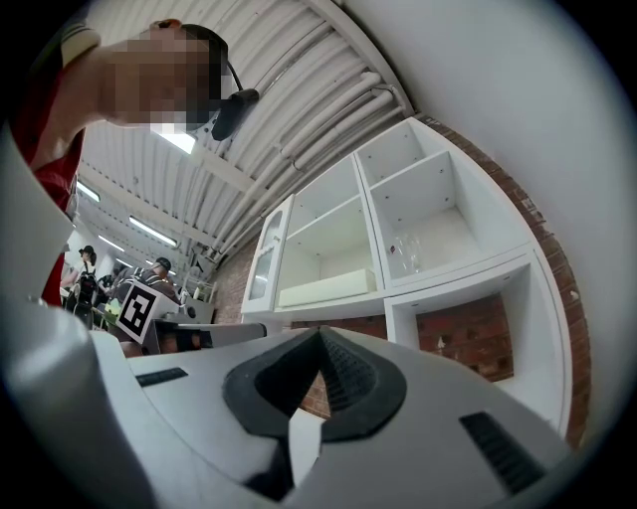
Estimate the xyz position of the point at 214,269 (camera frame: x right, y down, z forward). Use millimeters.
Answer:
(-2800, 449, 3531)

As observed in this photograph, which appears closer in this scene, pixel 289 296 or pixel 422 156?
pixel 289 296

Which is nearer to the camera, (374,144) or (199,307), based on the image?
(374,144)

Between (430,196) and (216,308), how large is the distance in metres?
3.181

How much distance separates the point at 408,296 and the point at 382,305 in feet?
0.352

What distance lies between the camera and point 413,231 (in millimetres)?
522

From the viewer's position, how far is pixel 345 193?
794mm

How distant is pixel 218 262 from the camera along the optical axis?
3.322m

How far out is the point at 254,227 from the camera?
6.879ft

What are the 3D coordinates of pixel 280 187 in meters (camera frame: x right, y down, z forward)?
(-0.414, -0.698, 1.489)

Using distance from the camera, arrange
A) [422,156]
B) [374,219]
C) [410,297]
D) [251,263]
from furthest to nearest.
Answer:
[251,263], [422,156], [374,219], [410,297]

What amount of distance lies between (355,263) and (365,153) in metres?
0.510

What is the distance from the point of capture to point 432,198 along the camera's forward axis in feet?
1.394

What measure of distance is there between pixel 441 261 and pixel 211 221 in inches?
133.45

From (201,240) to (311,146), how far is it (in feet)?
10.222

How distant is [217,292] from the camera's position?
8.698ft

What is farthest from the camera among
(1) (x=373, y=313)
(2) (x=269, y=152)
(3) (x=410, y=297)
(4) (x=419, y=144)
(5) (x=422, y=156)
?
(2) (x=269, y=152)

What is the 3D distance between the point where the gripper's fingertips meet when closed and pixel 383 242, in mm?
288

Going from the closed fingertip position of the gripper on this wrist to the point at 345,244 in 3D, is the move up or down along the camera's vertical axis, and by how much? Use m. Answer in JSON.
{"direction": "up", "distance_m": 0.095}

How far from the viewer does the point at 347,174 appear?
27.56 inches

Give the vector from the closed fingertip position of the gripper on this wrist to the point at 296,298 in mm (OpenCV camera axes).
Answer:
(-64, 88, 342)

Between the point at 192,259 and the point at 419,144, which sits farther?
the point at 192,259

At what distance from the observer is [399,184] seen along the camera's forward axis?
40.3 cm

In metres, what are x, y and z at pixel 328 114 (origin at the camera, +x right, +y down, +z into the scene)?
(0.072, -1.029, 0.880)

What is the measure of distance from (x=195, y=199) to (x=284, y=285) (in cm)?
268.1

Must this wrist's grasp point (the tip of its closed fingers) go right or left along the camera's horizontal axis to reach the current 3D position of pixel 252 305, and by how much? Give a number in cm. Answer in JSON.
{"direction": "left", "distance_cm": 29.6}

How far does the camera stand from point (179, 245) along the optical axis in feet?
10.500
